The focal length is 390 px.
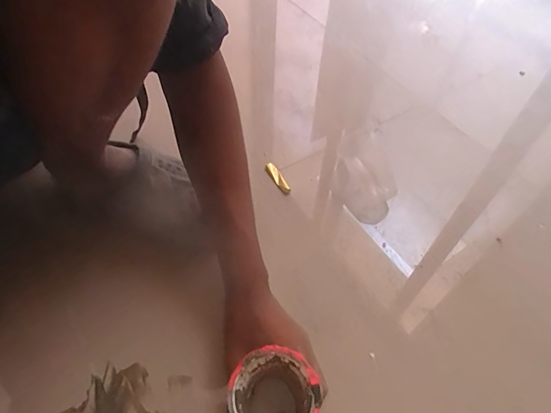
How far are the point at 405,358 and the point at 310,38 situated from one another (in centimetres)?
62.0

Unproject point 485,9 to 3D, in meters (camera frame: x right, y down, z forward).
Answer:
(0.507, -0.476, 0.952)

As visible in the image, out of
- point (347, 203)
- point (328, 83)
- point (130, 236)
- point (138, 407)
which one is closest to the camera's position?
point (138, 407)

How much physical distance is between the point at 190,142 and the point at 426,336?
1.091 ft

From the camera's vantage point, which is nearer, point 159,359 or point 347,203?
point 159,359

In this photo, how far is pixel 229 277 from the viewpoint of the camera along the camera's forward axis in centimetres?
41.5

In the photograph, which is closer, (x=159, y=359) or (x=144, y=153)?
(x=159, y=359)

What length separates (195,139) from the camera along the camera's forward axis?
0.422 m

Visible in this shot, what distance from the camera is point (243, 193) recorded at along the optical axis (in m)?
0.423

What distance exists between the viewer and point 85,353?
0.406 metres

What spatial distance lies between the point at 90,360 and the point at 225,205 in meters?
0.210

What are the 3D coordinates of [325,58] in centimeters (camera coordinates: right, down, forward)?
(9.6, -28.3, 75.5)

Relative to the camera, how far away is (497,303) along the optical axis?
0.455 m

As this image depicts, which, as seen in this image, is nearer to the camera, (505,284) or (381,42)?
(505,284)

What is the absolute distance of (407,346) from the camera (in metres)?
0.427

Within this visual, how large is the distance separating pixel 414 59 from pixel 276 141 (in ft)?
1.058

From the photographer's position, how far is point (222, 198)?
418 millimetres

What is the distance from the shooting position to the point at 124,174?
47.4cm

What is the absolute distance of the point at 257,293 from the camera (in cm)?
39.3

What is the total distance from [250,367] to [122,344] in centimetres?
16.7

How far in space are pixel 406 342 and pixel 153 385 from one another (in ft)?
0.881

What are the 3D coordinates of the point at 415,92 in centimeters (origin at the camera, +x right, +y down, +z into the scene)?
(23.4, -19.1, 66.2)

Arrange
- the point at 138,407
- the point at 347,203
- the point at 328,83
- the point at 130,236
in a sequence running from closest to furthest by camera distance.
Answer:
the point at 138,407 < the point at 130,236 < the point at 347,203 < the point at 328,83
